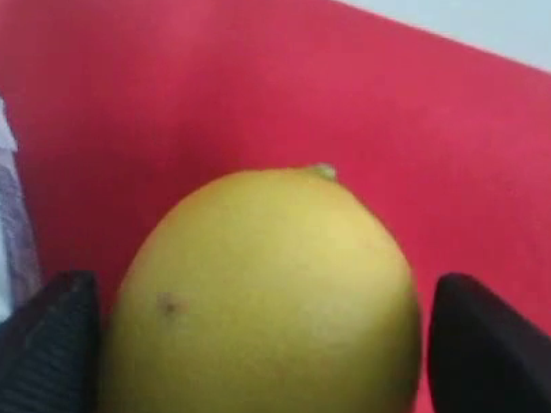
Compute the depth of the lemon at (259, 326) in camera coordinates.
10 cm

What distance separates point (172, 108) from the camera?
16 cm

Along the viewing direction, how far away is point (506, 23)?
17 cm

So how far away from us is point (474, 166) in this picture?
15 cm

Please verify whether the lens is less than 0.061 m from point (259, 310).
No

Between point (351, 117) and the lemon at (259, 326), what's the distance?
8 cm

